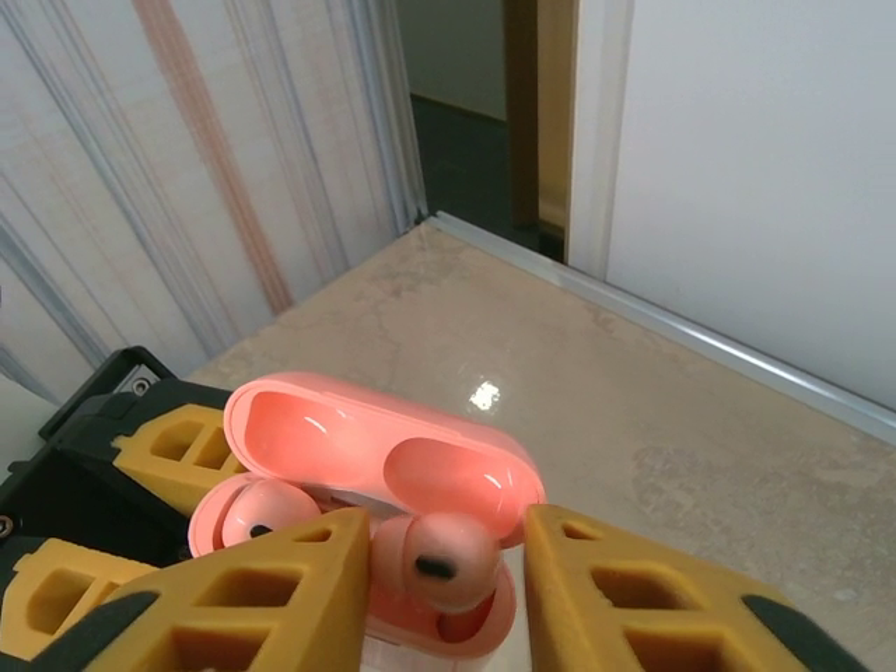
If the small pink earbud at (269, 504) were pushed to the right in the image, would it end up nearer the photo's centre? Yes
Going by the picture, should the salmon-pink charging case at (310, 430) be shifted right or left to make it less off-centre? Right
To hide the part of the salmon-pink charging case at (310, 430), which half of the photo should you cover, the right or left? Left
